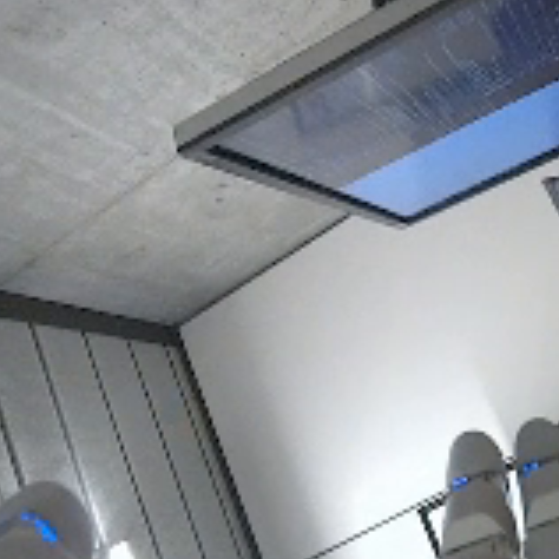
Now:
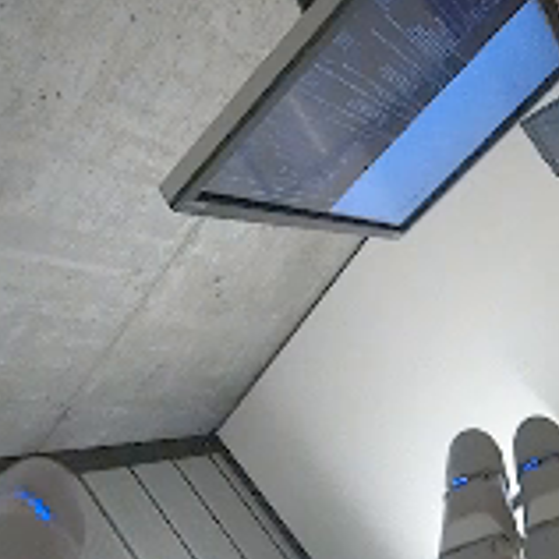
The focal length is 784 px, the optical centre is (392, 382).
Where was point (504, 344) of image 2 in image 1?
[477, 345]
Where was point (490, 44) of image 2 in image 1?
[540, 91]
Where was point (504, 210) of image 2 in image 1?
[513, 225]
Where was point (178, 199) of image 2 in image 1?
[197, 142]
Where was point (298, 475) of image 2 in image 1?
[245, 397]
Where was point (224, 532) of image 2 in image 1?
[157, 427]
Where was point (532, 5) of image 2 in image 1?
out of view
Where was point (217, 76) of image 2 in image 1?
out of view
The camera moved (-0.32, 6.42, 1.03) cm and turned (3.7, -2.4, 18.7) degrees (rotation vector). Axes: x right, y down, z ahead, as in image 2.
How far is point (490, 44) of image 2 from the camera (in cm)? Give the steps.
Same point in image 1: (540, 91)
Lens distortion: small, but non-square pixels can throw off triangulation
Estimated depth ≈ 89.6 cm
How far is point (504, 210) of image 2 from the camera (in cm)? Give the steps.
Same point in image 1: (513, 225)
Lens distortion: small, but non-square pixels can throw off triangulation
Estimated depth ≈ 239.7 cm
